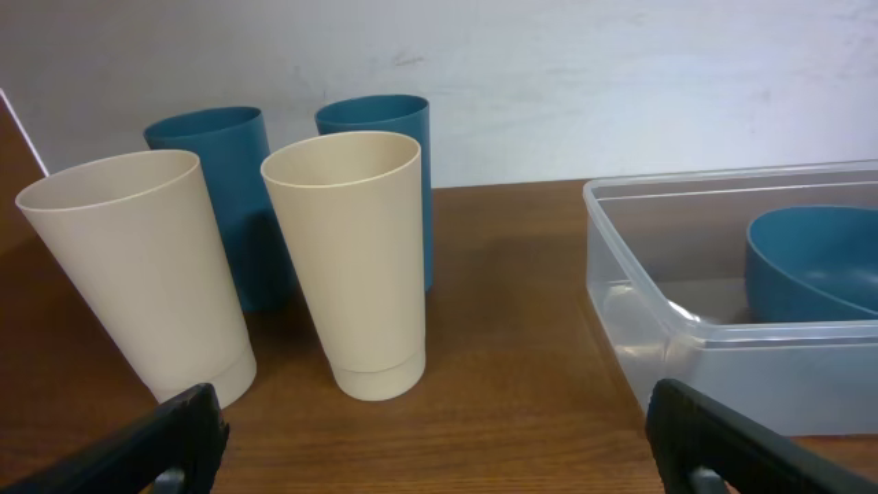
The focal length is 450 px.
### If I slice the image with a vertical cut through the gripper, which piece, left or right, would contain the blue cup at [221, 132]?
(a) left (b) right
(a)

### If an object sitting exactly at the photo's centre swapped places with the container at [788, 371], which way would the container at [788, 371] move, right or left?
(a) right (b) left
(b)

